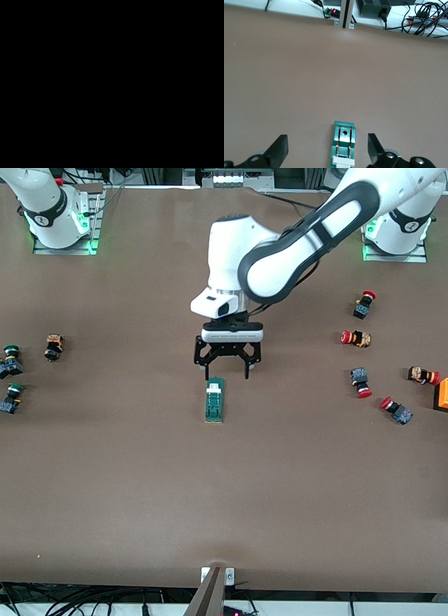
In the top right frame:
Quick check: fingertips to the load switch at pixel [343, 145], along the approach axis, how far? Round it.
8 centimetres
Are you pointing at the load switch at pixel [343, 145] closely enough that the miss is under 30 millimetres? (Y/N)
N
